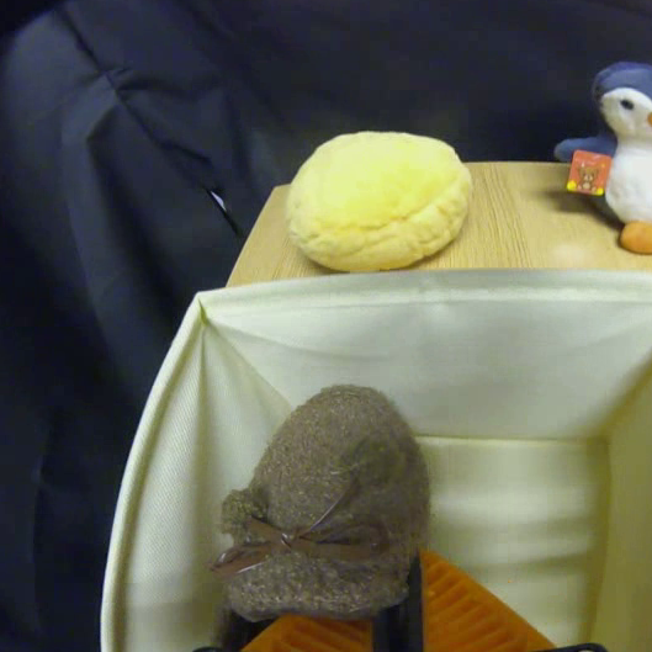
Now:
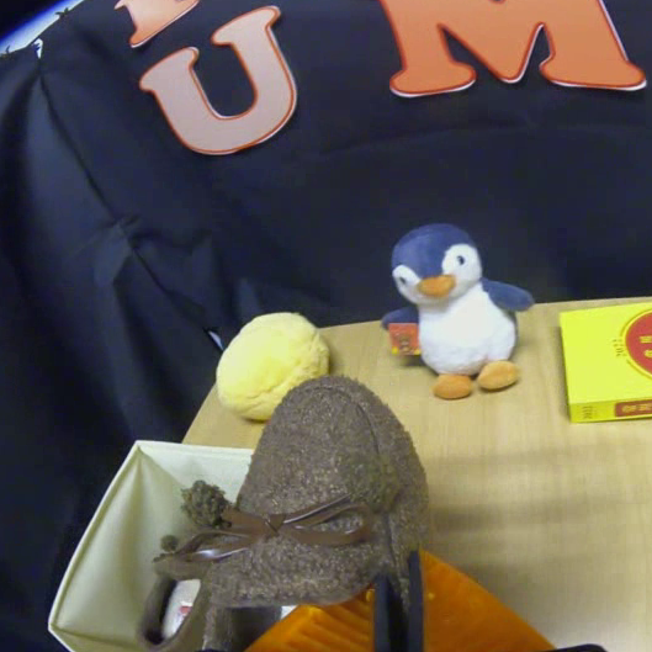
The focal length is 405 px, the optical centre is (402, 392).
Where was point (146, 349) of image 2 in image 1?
[128, 220]
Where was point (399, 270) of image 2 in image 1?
[621, 93]
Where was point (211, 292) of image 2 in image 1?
[219, 145]
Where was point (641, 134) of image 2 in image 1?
out of view
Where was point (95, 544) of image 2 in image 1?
[143, 567]
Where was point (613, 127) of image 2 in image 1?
out of view
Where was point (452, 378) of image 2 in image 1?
out of view
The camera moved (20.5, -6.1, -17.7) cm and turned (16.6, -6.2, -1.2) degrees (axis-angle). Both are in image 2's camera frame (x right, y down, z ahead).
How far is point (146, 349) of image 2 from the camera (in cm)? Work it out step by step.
Same point in image 1: (128, 220)
Lens distortion: too large to triangulate
Estimated depth ≈ 81.4 cm
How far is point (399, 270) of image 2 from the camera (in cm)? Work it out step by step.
Same point in image 1: (621, 93)
Lens distortion: too large to triangulate
Estimated depth ≈ 41.7 cm
